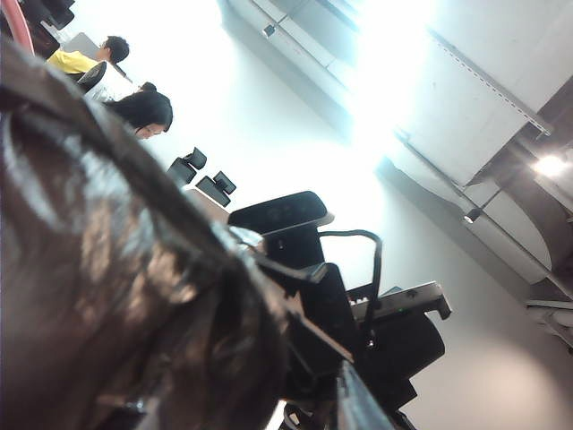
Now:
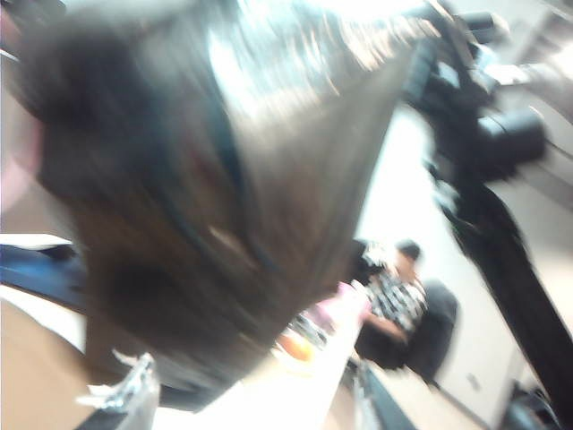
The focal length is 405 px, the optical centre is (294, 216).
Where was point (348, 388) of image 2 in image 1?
out of view
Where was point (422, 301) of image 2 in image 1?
hidden
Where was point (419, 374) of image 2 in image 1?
out of view
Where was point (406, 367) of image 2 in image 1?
out of view
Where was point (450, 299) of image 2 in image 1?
hidden
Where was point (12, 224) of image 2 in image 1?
out of view
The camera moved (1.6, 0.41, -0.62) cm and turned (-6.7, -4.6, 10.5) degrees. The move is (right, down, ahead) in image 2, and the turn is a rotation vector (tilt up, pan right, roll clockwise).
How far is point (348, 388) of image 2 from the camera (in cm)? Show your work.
Same point in image 1: out of view, so can't triangulate
Depth by eye ≈ 315.9 cm
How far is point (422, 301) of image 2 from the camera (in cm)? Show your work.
Same point in image 1: hidden, so can't triangulate
Depth by eye ≈ 304.3 cm
